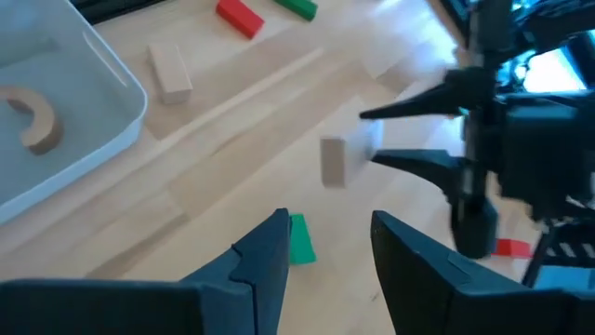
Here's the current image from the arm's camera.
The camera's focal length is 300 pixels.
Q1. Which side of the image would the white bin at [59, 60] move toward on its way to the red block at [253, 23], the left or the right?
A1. right

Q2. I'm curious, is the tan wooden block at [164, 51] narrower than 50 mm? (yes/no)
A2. yes

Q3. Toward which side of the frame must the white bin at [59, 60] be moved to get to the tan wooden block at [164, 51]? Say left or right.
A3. right

